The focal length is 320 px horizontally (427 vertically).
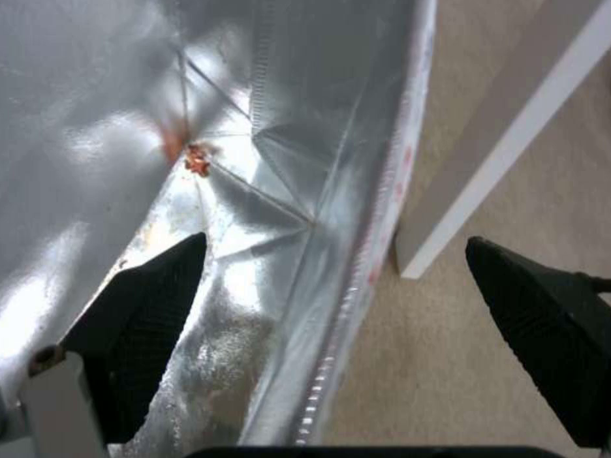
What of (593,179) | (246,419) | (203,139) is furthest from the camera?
(593,179)

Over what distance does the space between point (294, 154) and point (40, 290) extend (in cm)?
27.0

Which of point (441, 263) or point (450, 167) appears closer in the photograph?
point (450, 167)

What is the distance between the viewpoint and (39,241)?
0.314 metres

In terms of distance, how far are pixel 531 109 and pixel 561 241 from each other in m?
0.336

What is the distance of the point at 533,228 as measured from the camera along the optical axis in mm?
476

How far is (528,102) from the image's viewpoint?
0.776 feet

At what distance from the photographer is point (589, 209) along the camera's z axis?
1.704ft

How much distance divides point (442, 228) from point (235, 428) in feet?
0.860

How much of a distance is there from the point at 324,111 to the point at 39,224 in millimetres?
297

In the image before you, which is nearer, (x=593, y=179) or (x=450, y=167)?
(x=450, y=167)

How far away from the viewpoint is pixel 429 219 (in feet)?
1.186

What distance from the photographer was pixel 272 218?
396 millimetres

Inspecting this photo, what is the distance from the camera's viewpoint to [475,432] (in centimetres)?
34.0

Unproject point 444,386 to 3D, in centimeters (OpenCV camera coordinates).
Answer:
(15.8, 13.4, 35.5)

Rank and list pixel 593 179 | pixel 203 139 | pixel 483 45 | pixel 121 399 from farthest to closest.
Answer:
pixel 483 45, pixel 593 179, pixel 203 139, pixel 121 399

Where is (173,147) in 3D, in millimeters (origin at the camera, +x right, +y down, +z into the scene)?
(-169, -78, 404)

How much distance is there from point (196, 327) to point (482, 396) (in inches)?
12.74

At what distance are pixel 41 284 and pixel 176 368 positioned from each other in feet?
0.477

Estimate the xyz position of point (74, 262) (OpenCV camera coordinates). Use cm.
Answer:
(-23.7, 2.6, 32.2)

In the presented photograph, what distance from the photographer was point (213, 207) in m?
0.386

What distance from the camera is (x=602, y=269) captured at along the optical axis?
470mm

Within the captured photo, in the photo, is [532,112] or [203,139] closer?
[532,112]
